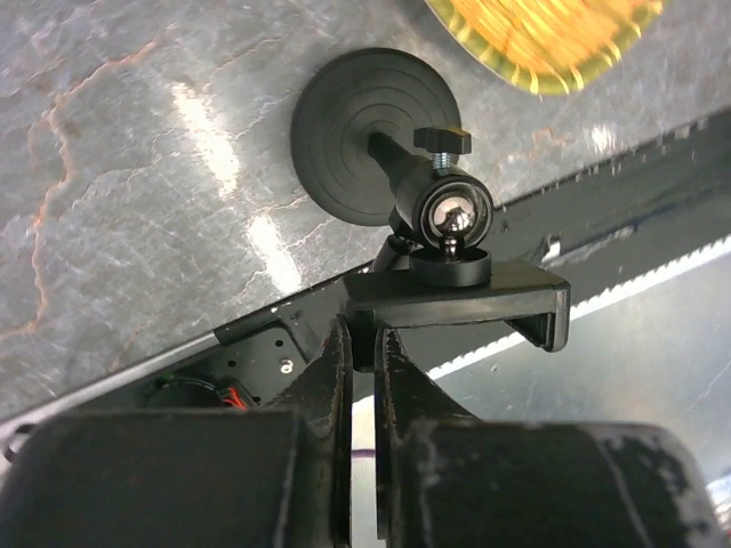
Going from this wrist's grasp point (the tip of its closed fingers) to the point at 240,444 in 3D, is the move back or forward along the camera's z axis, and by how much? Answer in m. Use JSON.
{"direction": "back", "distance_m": 0.116}

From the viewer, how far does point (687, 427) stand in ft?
1.604

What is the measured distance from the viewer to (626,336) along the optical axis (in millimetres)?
417

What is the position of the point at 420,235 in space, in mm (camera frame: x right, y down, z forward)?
(18, -15, 163)

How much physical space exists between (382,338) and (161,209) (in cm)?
22.8

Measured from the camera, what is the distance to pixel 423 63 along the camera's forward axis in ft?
0.910

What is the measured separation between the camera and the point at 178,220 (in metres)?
0.299

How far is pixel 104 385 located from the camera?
34.0 cm

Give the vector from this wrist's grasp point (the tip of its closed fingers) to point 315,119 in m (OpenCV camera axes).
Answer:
(-0.033, -0.116, 0.128)

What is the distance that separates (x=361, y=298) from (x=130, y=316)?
245 millimetres

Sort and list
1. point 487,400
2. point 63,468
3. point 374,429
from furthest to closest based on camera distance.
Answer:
point 487,400 → point 374,429 → point 63,468

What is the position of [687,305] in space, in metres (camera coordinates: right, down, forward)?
(0.294, 0.028, 0.414)

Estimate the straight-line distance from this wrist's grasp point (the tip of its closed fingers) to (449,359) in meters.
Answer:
0.256

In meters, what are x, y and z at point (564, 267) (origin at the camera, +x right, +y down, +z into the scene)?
(0.160, -0.007, 0.370)

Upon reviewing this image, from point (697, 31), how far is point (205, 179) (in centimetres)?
35.1

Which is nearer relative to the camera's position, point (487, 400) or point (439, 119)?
point (439, 119)

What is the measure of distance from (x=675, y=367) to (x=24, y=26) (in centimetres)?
58.0

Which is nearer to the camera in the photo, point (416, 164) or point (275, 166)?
point (416, 164)

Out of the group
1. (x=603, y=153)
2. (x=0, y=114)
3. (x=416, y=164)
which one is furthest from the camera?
(x=603, y=153)

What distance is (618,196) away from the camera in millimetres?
351

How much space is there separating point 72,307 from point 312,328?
0.557ft

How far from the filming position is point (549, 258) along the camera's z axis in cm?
36.4

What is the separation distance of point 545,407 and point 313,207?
0.990 feet

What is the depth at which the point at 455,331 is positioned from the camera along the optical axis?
14.86 inches

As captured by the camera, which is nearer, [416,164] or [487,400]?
[416,164]

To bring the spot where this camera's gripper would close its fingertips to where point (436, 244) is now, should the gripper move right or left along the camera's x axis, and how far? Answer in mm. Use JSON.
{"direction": "right", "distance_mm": 25}

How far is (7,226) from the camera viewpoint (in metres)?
0.281
